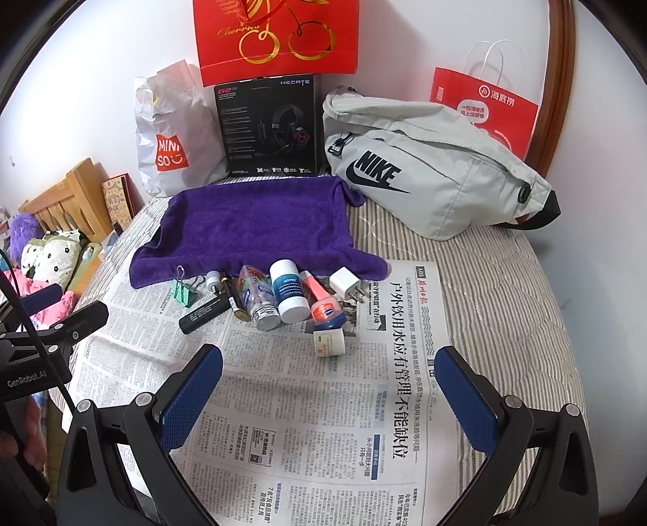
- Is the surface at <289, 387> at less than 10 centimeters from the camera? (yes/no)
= no
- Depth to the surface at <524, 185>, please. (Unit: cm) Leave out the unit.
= 27.3
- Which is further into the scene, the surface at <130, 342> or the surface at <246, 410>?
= surface at <130, 342>
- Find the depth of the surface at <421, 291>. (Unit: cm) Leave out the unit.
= 31.3
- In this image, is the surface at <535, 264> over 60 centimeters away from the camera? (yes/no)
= no
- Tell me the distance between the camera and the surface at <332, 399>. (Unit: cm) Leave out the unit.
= 22.7
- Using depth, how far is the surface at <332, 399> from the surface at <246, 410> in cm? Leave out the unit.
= 8.9
